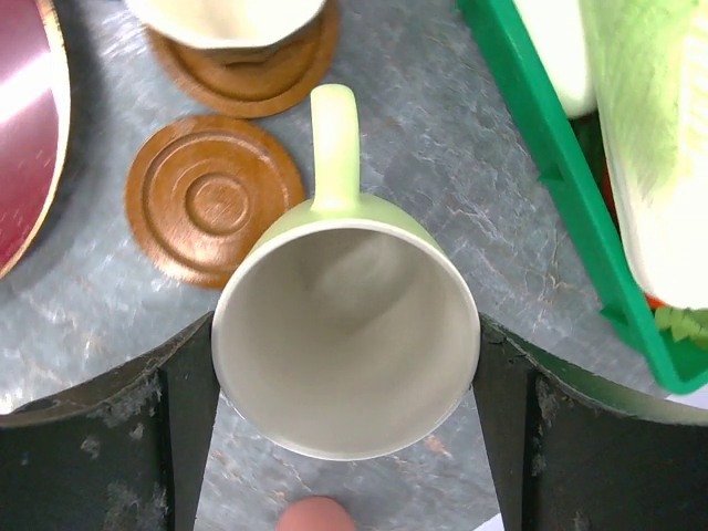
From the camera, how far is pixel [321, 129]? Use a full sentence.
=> From the lens, pixel [321, 129] is about 12.3 cm away.
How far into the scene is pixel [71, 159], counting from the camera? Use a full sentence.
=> From where the picture was taken, pixel [71, 159] is about 25.9 cm away.
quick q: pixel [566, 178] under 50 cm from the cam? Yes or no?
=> yes
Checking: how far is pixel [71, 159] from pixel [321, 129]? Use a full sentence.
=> In the real scene, pixel [71, 159] and pixel [321, 129] are separated by 21.2 cm, point to point.
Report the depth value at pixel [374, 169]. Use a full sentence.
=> The distance from the camera to pixel [374, 169] comes out to 29.1 cm.
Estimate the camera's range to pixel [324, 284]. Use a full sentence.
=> From the viewpoint of this photo, pixel [324, 284] is 18.3 cm away.
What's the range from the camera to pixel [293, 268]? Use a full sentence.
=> The camera sees pixel [293, 268] at a depth of 17.4 cm.
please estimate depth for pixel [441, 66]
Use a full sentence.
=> Seen from the camera, pixel [441, 66] lies at a depth of 28.1 cm.
